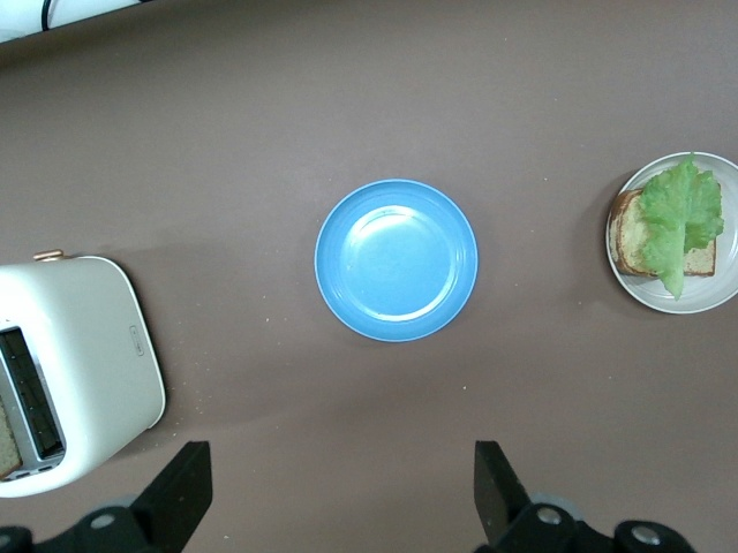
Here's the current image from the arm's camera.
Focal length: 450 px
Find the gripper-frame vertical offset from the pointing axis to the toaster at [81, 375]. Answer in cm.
down: 5.1 centimetres
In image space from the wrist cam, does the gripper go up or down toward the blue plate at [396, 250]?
up
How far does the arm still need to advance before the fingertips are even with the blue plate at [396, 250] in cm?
~40.0 centimetres
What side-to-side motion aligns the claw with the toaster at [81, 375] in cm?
left: 27.1 centimetres
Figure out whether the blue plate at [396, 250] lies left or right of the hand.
right
